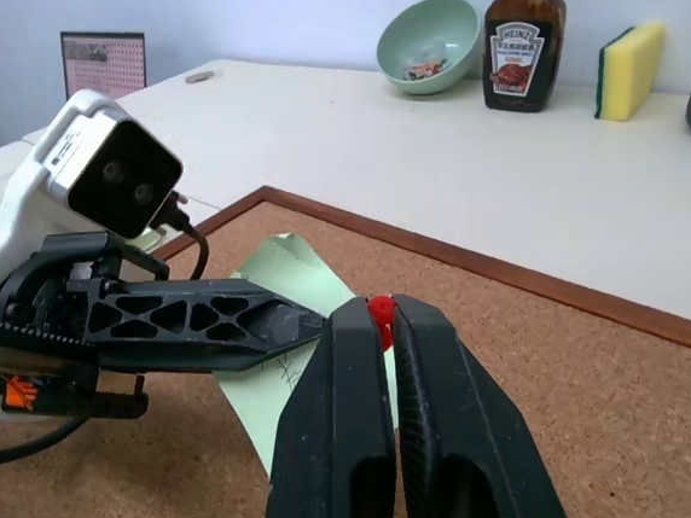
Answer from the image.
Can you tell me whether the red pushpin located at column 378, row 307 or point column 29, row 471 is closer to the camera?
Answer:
red pushpin located at column 378, row 307
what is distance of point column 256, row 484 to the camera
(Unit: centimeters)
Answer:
19.7
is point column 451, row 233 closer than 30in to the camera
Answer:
Yes
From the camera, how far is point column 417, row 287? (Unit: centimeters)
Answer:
28.9
